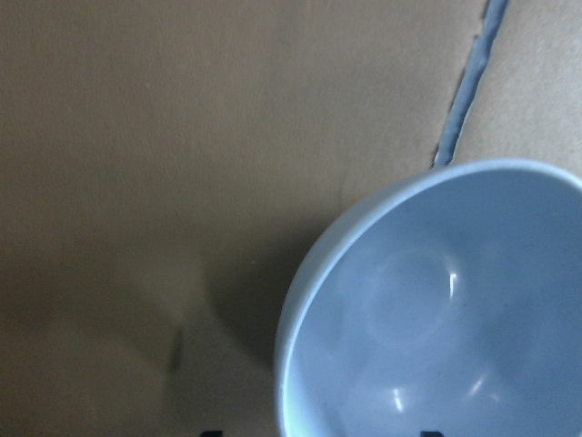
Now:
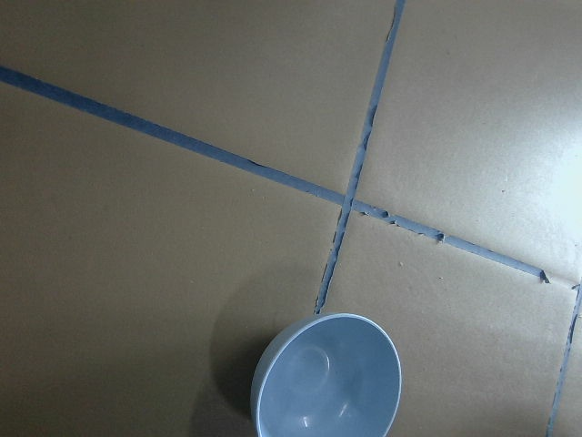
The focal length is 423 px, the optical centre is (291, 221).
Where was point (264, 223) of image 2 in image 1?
out of view
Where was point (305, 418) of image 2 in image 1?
[396, 392]
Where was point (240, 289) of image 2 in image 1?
[263, 113]
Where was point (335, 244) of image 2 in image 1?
[486, 24]
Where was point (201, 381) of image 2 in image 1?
[182, 303]
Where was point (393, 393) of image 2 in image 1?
out of view
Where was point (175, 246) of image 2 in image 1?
out of view
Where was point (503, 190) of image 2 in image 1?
out of view
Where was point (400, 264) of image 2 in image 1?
out of view
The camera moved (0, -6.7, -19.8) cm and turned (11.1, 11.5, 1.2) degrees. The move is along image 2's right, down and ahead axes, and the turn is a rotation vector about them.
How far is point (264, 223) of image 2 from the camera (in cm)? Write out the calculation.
Match in image 1: out of view, so can't triangulate
Estimated depth ≈ 36.2 cm
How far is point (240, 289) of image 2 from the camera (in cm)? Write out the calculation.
Match in image 1: (263, 113)
Lens distortion: small
With the camera's turn undone = (263, 113) rotated by (-11.1, -11.5, -1.2) degrees = (176, 197)
Disparity in y = 197 − 289 = -92 px
Pixels from centre = 197 − 221 = -24 px
Depth = (focal length × move down − pixels from centre × move ahead) / disparity = (423 × (-6.7) − (-24) × (-19.8)) / (-92) = (-2834.1 − 475.2) / (-92) = -3309.3 / (-92) = 36.0 cm
